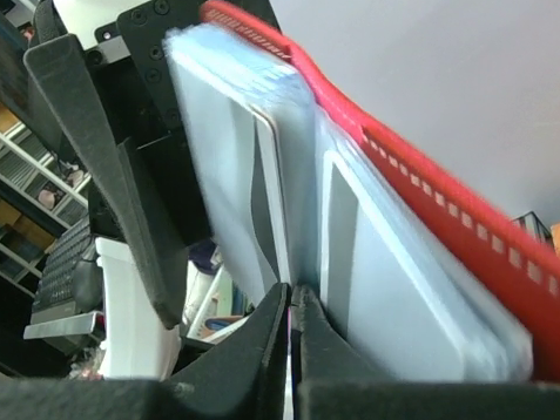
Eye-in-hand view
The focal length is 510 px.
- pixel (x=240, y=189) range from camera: 14.5cm
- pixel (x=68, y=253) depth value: 72.2cm
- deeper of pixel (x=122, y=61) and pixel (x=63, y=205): pixel (x=63, y=205)
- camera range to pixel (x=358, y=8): 56.1cm
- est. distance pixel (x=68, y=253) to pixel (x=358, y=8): 50.2cm
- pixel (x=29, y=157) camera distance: 396.1cm
